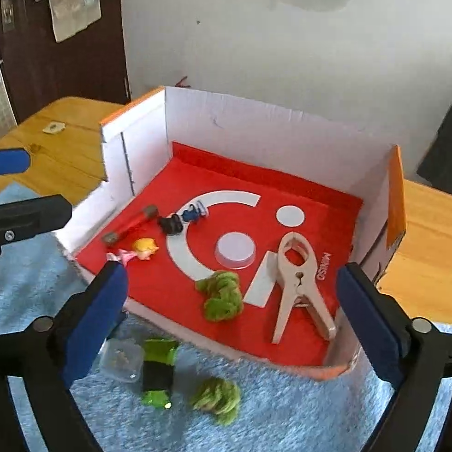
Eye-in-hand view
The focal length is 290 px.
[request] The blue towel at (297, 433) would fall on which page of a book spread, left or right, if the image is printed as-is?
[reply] right
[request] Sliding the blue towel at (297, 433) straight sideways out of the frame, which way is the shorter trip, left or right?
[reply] right
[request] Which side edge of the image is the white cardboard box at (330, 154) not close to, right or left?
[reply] left
